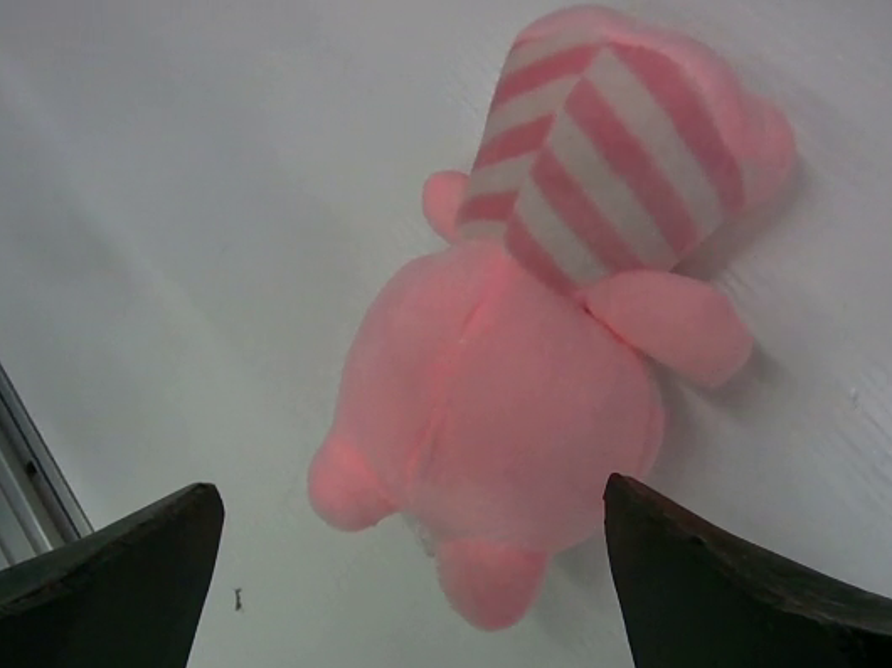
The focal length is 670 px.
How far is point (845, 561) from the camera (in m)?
0.224
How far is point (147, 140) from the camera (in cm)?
36.6
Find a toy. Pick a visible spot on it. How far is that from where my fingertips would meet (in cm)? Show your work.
Where the fingertips would meet: pixel (410, 495), depth ~ 14.9 cm
Toy: pixel (495, 396), depth ~ 20.1 cm
Forward = object depth - fingertip depth = 20.1 - 14.9 = 5.2 cm
Right of the fingertips ~ 2.4 cm
Down from the fingertips ~ -2.3 cm
Straight-line distance = sqrt(forward**2 + right**2 + down**2) = sqrt(5.2**2 + 2.4**2 + (-2.3)**2) = 6.2 cm
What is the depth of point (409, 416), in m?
0.212
